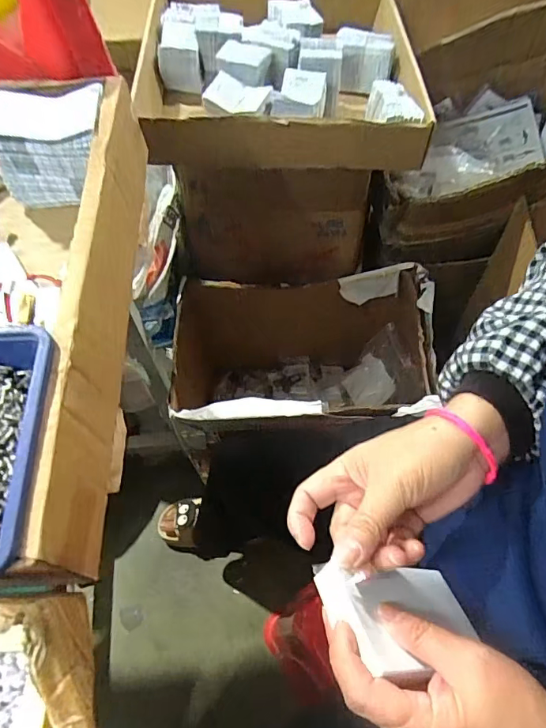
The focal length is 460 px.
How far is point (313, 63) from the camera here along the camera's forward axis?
2.166 feet

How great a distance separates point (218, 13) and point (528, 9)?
1.499 ft

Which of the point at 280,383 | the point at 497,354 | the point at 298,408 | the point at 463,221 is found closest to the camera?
the point at 497,354

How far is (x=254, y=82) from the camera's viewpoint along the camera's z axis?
654mm

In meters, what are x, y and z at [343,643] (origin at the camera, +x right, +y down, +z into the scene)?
(0.038, 0.152, 0.227)

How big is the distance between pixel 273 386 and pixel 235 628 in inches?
19.90

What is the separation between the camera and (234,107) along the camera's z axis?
652 mm

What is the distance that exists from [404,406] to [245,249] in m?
0.386

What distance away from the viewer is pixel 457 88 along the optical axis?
887mm

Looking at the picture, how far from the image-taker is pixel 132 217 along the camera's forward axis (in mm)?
359

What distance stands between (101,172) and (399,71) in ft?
1.949

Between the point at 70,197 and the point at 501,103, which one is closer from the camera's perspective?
the point at 70,197

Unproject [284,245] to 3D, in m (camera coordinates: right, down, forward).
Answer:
(0.023, -0.194, 0.849)

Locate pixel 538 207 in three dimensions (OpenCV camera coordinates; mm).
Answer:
(407, -229, 740)

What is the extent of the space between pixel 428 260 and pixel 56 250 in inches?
29.54

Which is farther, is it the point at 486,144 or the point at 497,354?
the point at 486,144

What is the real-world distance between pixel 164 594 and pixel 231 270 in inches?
25.29

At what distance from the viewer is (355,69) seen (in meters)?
0.732

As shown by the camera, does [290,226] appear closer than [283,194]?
No

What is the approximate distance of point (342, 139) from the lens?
61.9 cm

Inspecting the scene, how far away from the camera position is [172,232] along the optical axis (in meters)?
0.821

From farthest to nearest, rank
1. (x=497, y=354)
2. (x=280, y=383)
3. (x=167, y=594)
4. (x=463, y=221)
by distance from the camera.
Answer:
(x=280, y=383)
(x=167, y=594)
(x=463, y=221)
(x=497, y=354)

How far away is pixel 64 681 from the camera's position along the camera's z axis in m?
0.171
